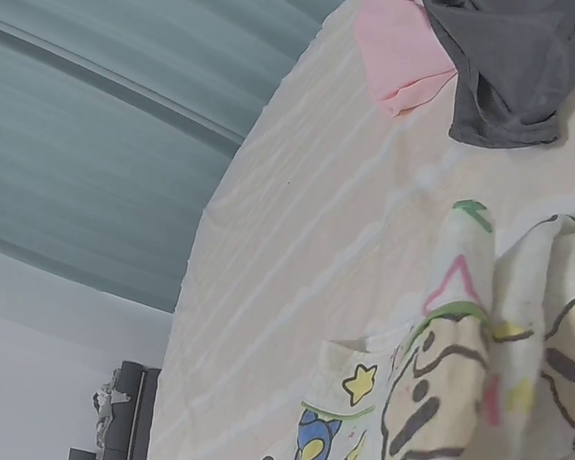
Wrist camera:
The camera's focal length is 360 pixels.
Query: Of point [100, 311] and point [416, 119], which is a longer way from the camera?
Result: point [100, 311]
Query: Compute the norm of the vector from point [109, 457] to point [157, 98]. Measure in feet.
Result: 6.2 feet
Query: How far off is point [276, 340] from point [357, 243] in feet?
Result: 0.4 feet
Query: what is distance between point [416, 119] and point [100, 311]
Measure in feet.
Result: 8.3 feet
Query: Point [296, 6] is how far from the camera in feet?
Result: 4.1 feet
